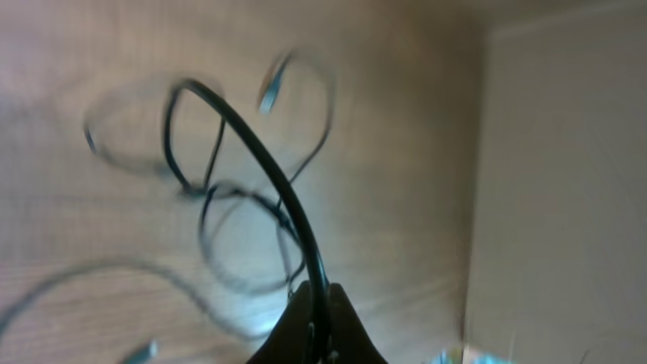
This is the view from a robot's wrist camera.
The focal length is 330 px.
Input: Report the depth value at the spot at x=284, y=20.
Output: roughly 39.1 centimetres
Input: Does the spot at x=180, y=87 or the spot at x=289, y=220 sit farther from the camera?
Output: the spot at x=289, y=220
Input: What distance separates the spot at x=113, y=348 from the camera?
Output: roughly 29.3 centimetres
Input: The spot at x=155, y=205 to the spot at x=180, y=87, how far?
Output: roughly 11.7 centimetres
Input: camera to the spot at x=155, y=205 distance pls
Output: roughly 30.9 centimetres
